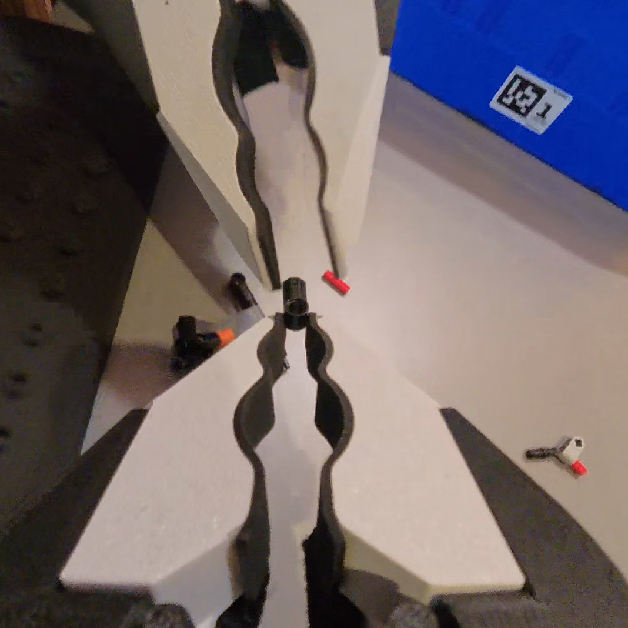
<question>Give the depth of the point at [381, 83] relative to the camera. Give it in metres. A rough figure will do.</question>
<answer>Its depth is about 0.14 m.</answer>
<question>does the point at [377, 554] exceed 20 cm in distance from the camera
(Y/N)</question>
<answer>N</answer>
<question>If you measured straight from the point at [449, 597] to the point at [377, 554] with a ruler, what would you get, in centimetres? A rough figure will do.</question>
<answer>Roughly 1 cm.</answer>
